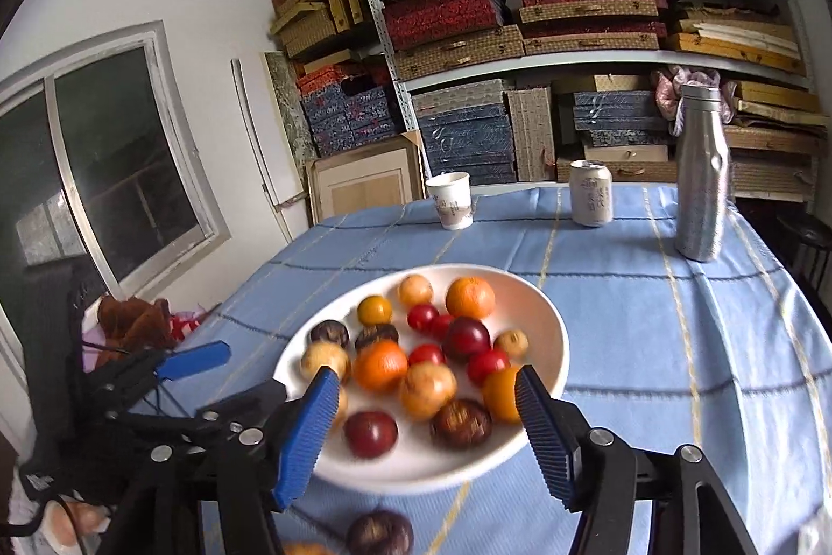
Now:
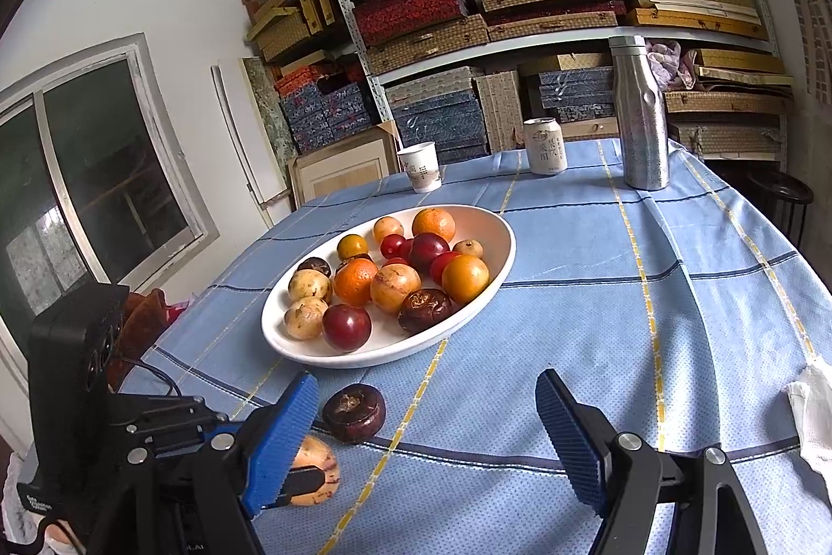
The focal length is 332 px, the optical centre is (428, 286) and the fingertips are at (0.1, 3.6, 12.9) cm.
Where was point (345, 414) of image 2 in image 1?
[370, 545]
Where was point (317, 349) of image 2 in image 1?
[337, 449]
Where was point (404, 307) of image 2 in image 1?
[437, 419]
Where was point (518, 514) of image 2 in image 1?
out of view
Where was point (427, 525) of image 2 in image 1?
out of view
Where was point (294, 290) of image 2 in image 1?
[307, 368]
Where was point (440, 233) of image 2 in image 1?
[479, 314]
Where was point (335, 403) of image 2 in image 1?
[359, 530]
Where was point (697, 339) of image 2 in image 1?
[738, 479]
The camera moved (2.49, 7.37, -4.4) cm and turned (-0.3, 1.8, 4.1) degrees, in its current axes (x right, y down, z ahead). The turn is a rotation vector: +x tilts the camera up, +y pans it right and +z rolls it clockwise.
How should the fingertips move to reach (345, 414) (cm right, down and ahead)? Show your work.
Same point in image 1: (370, 545)
Lens distortion: too large to triangulate
Depth by eye ~ 19.3 cm
Right of the camera ~ -5.2 cm
Down from the camera ~ 8.0 cm
From the fingertips = (right, down, depth) - fingertips = (-5.2, 8.0, 19.3) - (0.1, 3.6, 12.9) = (-5.3, 4.4, 6.4) cm
Between the fingers? no
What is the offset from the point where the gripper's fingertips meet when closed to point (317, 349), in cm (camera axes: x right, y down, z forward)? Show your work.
Same point in image 1: (337, 449)
Lens distortion: too large to triangulate
Depth by eye ~ 27.0 cm
Right of the camera ~ -9.5 cm
Down from the camera ~ 5.4 cm
From the fingertips = (right, down, depth) - fingertips = (-9.5, 5.4, 27.0) - (0.1, 3.6, 12.9) = (-9.6, 1.8, 14.1) cm
Between the fingers? no
